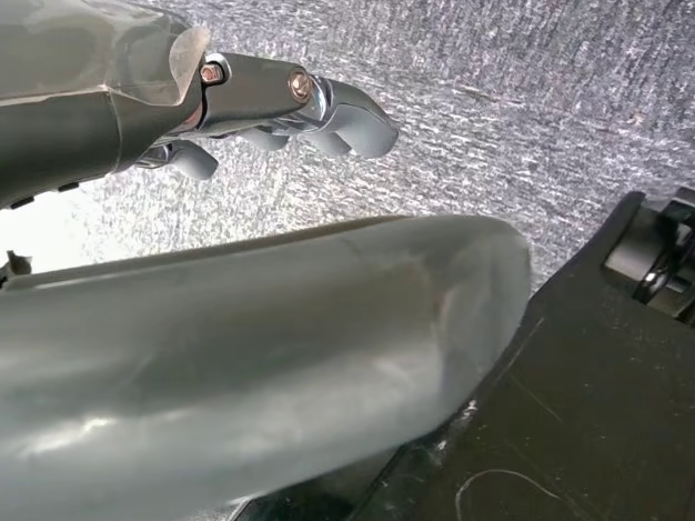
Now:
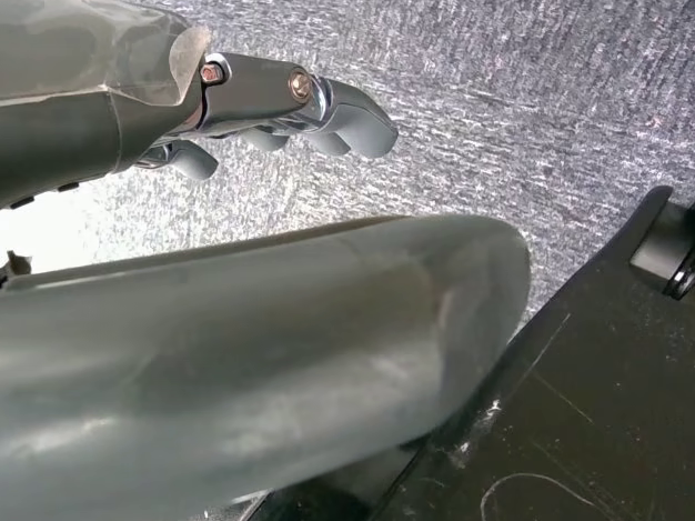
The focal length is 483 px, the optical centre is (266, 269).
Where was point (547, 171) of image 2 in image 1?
[532, 167]
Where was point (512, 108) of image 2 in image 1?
[499, 104]
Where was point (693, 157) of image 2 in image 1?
[672, 154]
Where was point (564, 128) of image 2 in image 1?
[549, 124]
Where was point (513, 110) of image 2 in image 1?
[500, 106]
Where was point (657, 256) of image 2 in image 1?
[630, 258]
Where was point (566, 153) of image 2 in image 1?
[551, 149]
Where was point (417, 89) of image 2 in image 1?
[406, 83]
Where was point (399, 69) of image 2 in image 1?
[388, 63]
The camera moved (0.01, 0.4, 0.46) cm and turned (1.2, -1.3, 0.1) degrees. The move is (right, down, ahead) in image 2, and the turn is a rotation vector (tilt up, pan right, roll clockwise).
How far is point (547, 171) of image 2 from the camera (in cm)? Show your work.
In image 1: (532, 167)
Lens distortion: small
With the camera's turn undone = (532, 167) rotated by (-1.2, 1.3, -0.1) degrees = (545, 176)
Disparity in y = 176 − 171 = 5 px, too small to triangulate
Depth by eye ≈ 54.6 cm
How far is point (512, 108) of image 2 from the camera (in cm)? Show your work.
In image 1: (499, 104)
Lens distortion: small
With the camera's turn undone = (499, 104) rotated by (-1.2, 1.3, -0.1) degrees = (511, 113)
Disparity in y = 113 − 108 = 5 px, too small to triangulate
Depth by eye ≈ 56.0 cm
